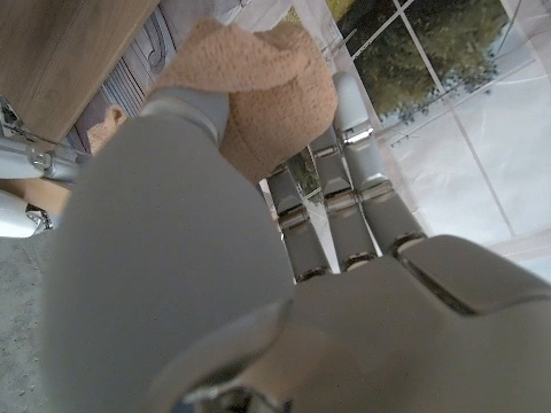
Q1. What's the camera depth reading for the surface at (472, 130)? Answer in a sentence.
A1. In camera coordinates, the surface at (472, 130) has a depth of 286 millimeters.

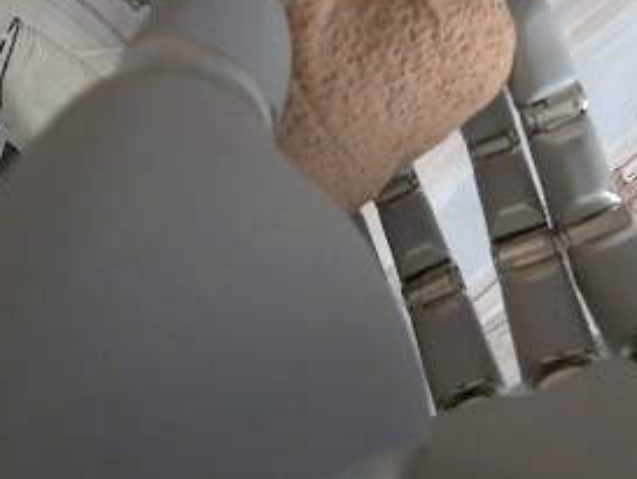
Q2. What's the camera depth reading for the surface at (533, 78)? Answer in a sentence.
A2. In camera coordinates, the surface at (533, 78) has a depth of 116 millimeters.

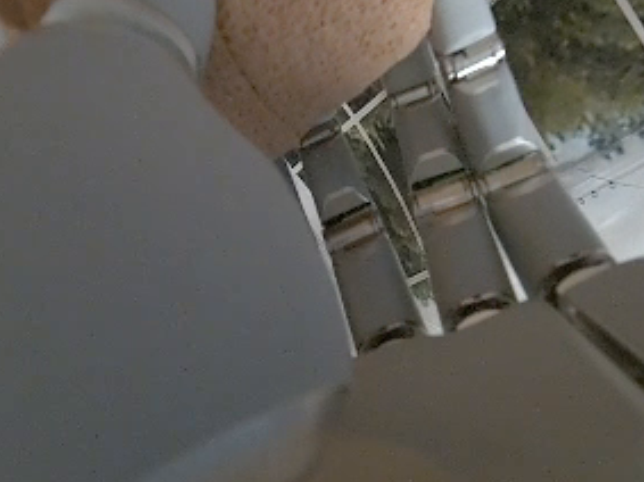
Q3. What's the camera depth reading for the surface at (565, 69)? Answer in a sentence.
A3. In camera coordinates, the surface at (565, 69) has a depth of 304 millimeters.

